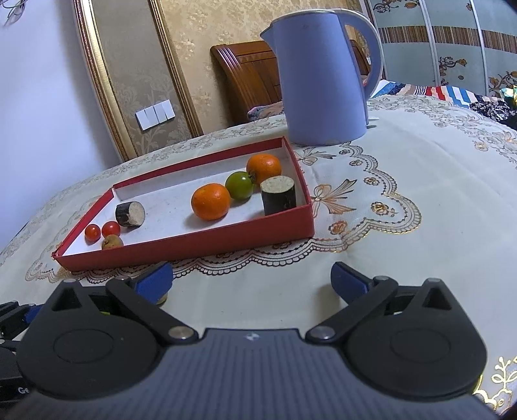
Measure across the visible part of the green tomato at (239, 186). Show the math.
Actual size: about 3.3 cm
Edges: (232, 173), (246, 199)
Size in pixels = sqrt((246 - 232)^2 + (199 - 173)^2) = 30 px
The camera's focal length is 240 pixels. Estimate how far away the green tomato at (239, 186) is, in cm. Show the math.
Distance = focal length * actual size / size in pixels = 240 * 3.3 / 30 = 26.4 cm
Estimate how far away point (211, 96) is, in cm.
119.2
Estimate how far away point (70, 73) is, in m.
0.734
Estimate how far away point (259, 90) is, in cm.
123.7
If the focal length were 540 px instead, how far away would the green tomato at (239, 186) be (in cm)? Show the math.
Distance = focal length * actual size / size in pixels = 540 * 3.3 / 30 = 59.4 cm
